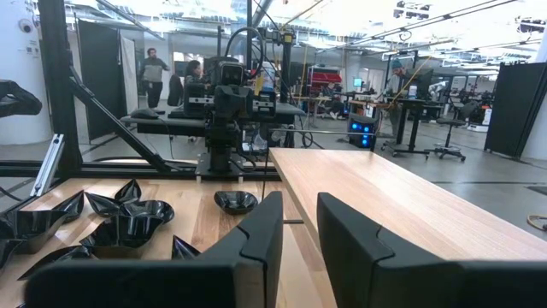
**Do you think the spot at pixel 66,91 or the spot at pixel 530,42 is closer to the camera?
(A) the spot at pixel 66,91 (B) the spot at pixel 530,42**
A

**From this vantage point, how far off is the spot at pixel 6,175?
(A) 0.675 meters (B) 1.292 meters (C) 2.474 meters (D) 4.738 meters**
A

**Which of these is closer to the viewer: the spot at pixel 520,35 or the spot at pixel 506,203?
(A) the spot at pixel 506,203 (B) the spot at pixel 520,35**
A

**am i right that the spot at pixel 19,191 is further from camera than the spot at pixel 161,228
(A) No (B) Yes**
B

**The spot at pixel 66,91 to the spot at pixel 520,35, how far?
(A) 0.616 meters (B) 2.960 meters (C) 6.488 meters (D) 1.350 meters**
C

